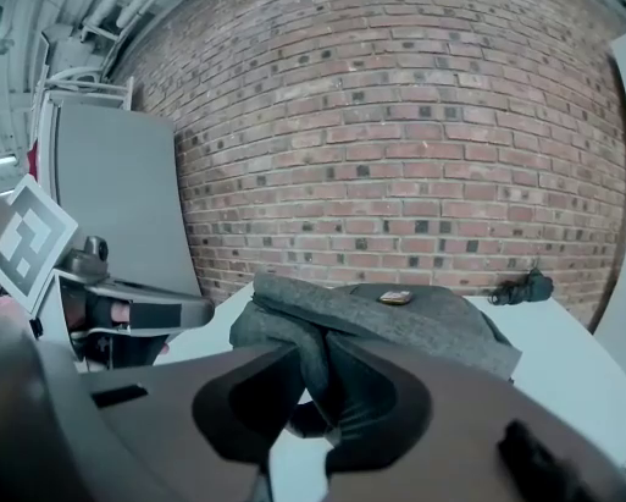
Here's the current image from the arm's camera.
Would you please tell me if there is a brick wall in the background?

Yes, there is.

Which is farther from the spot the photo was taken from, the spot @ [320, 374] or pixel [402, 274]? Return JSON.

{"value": "pixel [402, 274]"}

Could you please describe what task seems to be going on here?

A grey cloth item on a white table seems to be being handled, perhaps folded, with grippers.

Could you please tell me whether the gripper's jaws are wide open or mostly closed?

Mostly closed, pinching grey fabric

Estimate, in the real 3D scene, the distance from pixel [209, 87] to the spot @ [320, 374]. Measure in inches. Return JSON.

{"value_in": 40.5}

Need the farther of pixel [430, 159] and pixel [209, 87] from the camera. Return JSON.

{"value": "pixel [209, 87]"}

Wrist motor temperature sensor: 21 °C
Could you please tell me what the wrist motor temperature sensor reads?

21 °C

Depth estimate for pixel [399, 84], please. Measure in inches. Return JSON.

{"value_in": 16.0}

